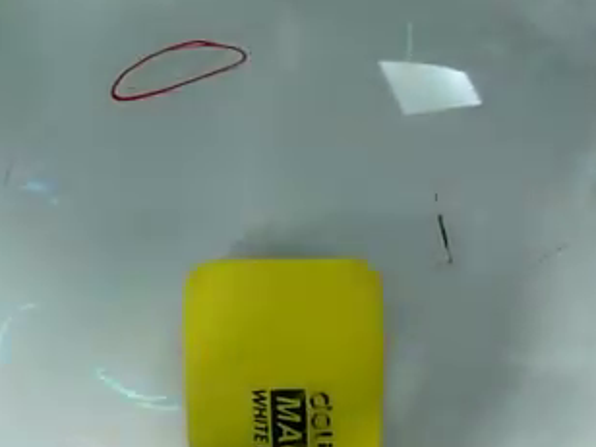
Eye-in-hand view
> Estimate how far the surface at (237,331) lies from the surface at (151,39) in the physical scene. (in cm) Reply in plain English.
Between the surface at (151,39) and the surface at (237,331), the distance is 12.5 cm.
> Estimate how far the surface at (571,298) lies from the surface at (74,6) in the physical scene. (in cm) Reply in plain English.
Between the surface at (74,6) and the surface at (571,298), the distance is 24.7 cm.
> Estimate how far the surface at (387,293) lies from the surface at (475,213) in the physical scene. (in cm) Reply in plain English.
Between the surface at (475,213) and the surface at (387,293), the distance is 4.5 cm.
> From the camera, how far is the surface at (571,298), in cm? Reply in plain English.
The depth of the surface at (571,298) is 13.1 cm.
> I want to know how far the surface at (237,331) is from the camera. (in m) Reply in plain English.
From the viewpoint of this photo, the surface at (237,331) is 0.088 m away.
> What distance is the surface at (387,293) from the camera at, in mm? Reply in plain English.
The camera is separated from the surface at (387,293) by 126 mm.
